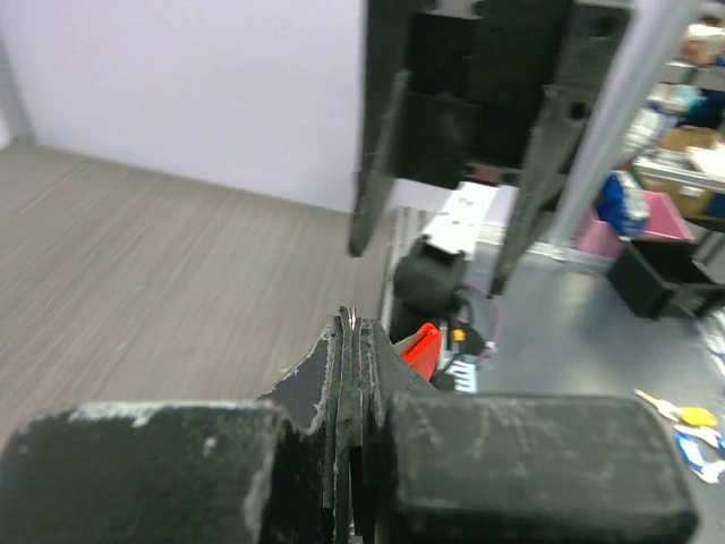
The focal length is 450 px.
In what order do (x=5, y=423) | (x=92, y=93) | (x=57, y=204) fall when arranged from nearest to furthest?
1. (x=5, y=423)
2. (x=57, y=204)
3. (x=92, y=93)

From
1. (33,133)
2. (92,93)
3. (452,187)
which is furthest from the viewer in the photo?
(33,133)

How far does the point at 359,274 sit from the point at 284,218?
6.91 inches

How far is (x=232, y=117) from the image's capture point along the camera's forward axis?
74.3cm

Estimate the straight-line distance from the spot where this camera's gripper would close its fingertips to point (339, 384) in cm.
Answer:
5.9

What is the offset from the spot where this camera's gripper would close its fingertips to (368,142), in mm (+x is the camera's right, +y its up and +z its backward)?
(6, 77, -48)

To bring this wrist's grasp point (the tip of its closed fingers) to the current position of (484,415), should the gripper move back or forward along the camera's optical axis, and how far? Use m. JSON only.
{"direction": "back", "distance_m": 0.115}

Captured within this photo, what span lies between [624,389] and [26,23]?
103.8 cm

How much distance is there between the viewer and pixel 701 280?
737mm

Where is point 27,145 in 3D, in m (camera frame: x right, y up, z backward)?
(-0.605, 0.232, -0.792)

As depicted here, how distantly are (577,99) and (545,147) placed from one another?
0.076ft

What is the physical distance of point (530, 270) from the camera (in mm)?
749

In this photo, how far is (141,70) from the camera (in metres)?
0.72

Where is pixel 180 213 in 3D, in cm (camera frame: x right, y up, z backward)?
(-29.5, 9.8, -71.5)

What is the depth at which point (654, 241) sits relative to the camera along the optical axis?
2.380 feet

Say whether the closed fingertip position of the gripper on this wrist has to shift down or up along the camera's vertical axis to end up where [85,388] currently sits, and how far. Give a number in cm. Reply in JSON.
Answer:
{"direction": "down", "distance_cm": 10.3}

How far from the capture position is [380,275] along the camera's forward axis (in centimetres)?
68.0

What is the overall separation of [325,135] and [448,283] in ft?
1.27

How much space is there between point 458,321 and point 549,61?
46.9 centimetres

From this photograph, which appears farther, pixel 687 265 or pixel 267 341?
pixel 687 265

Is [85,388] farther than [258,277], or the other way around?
[258,277]

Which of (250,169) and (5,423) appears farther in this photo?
(250,169)

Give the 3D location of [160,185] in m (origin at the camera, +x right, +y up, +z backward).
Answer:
(-0.352, 0.154, -0.765)

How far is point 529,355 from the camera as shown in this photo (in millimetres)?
605

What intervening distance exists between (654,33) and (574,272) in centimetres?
36.5

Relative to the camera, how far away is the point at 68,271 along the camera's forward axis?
0.59 metres

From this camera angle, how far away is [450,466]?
0.03 metres
